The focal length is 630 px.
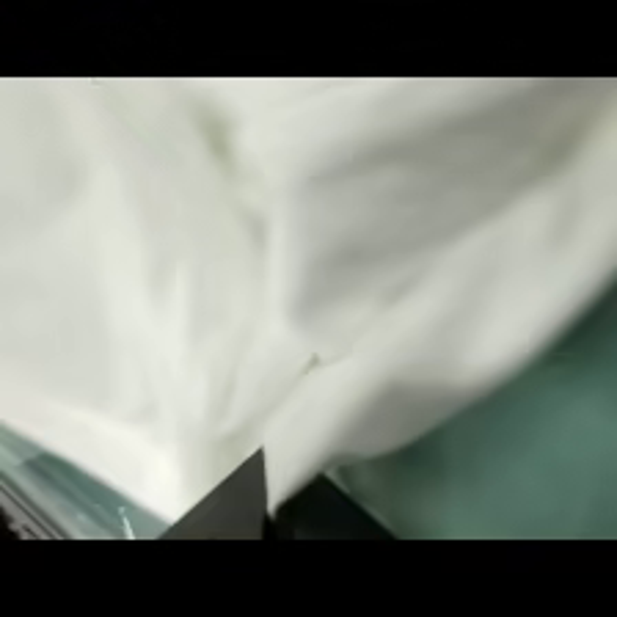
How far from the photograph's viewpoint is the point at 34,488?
57.7 centimetres

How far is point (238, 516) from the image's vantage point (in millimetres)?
142

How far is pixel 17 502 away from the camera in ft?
2.01

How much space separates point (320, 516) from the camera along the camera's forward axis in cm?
14.3

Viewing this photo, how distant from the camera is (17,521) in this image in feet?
2.05

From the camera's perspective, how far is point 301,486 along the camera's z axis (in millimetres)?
162
